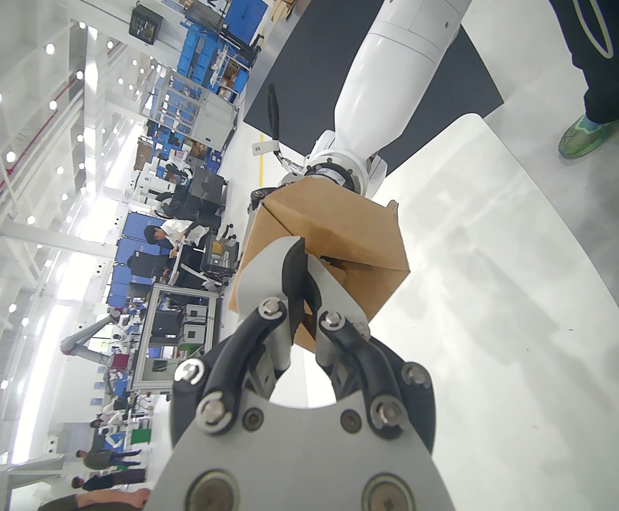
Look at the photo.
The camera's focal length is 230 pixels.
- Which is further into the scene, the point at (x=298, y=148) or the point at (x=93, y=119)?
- the point at (x=93, y=119)
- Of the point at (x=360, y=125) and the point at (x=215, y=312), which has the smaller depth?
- the point at (x=360, y=125)
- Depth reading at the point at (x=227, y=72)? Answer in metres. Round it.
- ~5.4m
